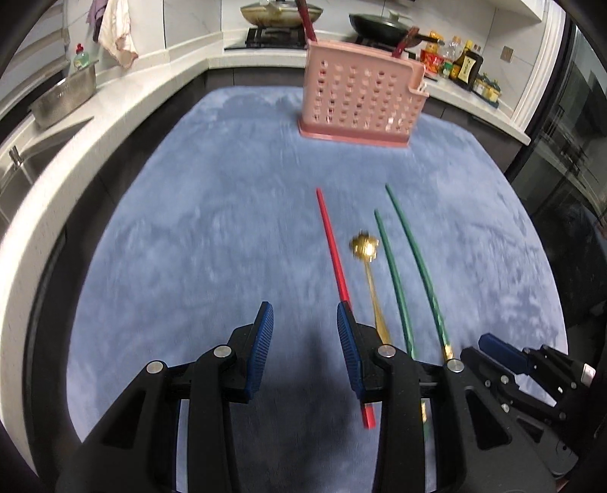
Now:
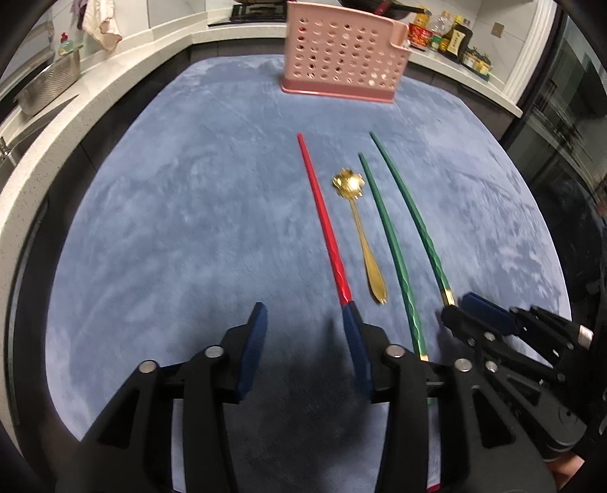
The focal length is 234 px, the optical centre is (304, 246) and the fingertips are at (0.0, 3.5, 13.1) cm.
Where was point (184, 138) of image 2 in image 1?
[204, 185]
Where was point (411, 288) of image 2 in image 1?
[414, 345]
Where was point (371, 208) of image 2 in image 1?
[384, 269]
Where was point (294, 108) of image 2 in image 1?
[312, 156]
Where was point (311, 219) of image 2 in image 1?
[329, 283]
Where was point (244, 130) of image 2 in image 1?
[264, 181]
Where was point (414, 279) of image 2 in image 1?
[418, 336]
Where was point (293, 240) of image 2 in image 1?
[312, 304]
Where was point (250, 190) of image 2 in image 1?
[272, 251]
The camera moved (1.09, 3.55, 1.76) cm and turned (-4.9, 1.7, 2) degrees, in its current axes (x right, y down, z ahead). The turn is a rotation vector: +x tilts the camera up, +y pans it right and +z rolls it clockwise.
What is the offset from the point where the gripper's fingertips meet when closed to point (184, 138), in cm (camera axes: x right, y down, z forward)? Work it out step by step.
Same point in image 1: (204, 185)
Lens distortion: too large to triangulate
Estimated depth ~ 22.2 cm
Right of the camera ~ -13.8 cm
Down from the camera ~ -12.3 cm
Offset = (right, down, depth) - fingertips = (-13.8, -12.3, 22.2) - (0.0, 3.5, 13.1) = (-13.8, -15.8, 9.1) cm
Between the fingers? no
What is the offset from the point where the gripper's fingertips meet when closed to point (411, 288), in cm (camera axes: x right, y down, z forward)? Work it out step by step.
Same point in image 1: (414, 345)
Lens distortion: too large to triangulate
Estimated depth ~ 16.5 cm
Right of the camera ~ 8.2 cm
Down from the camera ~ 3.3 cm
Offset = (right, down, depth) - fingertips = (8.2, 3.3, 16.5) - (0.0, 3.5, 13.1) = (8.2, -0.2, 3.4) cm
Between the fingers? no
